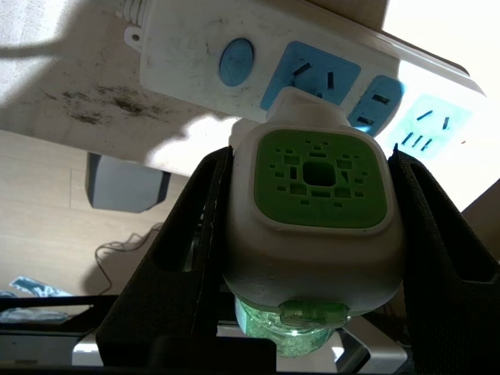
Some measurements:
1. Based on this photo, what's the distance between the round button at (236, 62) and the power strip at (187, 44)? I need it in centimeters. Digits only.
2.1
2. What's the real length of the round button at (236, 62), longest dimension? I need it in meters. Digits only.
0.021
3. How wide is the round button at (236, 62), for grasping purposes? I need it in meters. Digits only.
0.013
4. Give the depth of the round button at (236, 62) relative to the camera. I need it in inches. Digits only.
6.1
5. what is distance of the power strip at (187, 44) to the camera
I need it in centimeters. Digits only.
15.0
